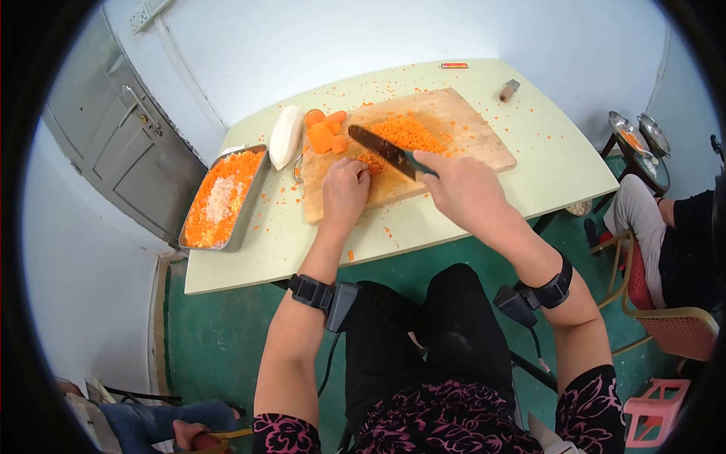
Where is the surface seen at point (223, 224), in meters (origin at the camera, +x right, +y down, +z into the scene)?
(-0.283, -0.007, 0.359)

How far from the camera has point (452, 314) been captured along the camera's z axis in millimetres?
505

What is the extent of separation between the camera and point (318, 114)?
442 millimetres

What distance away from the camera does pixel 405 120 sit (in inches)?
16.08

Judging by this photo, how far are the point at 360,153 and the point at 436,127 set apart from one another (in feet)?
0.52

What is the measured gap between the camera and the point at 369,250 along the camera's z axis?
13.34 inches

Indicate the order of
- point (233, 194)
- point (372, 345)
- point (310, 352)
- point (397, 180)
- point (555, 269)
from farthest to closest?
point (372, 345) → point (233, 194) → point (397, 180) → point (310, 352) → point (555, 269)

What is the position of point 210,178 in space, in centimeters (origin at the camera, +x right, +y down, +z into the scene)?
(-39.6, -11.8, 43.5)

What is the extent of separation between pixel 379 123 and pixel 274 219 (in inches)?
10.88

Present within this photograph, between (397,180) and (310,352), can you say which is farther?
(397,180)

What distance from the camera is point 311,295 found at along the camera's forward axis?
281 millimetres

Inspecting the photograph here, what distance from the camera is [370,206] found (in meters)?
0.35

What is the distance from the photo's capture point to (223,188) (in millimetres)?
407

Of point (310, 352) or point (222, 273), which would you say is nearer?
point (310, 352)

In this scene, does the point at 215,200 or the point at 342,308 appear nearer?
the point at 342,308

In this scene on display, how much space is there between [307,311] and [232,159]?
40.5cm

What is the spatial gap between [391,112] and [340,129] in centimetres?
11.7

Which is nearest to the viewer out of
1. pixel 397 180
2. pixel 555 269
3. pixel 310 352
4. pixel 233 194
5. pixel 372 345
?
pixel 555 269

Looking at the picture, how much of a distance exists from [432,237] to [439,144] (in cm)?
17.5

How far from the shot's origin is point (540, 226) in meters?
0.66

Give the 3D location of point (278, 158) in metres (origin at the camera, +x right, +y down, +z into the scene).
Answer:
(-0.203, -0.143, 0.427)

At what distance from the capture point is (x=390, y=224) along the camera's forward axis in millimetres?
352

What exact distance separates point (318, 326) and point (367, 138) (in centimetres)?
29.2
